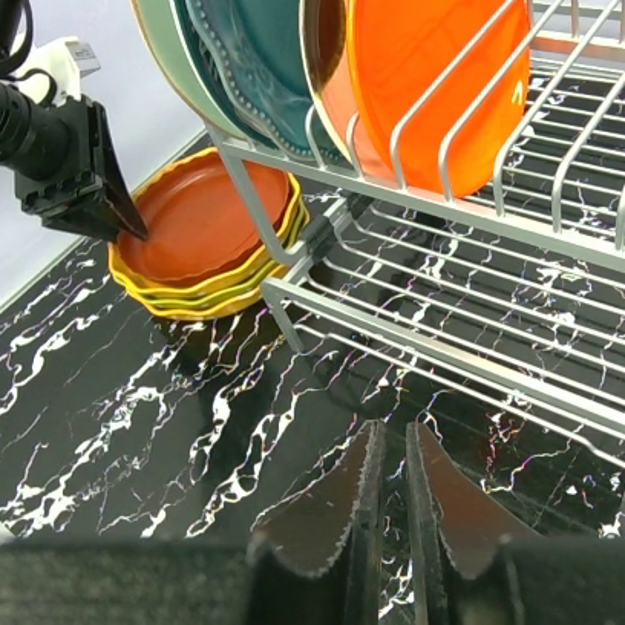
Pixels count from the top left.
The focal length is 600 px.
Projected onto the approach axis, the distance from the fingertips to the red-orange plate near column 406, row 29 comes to 9.1 in.
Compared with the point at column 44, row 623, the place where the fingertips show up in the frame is higher.
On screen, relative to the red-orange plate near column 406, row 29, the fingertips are lower.
